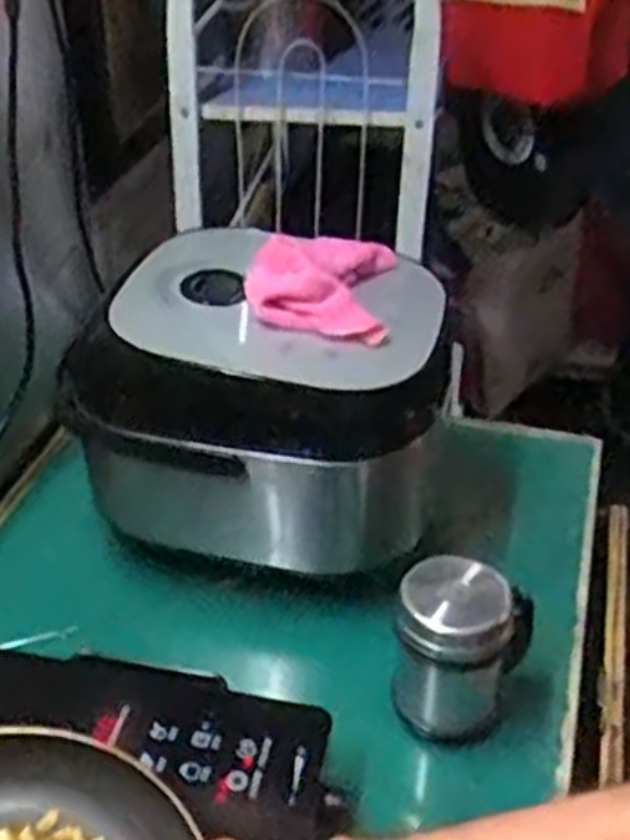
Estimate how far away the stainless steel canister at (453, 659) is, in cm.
79.2
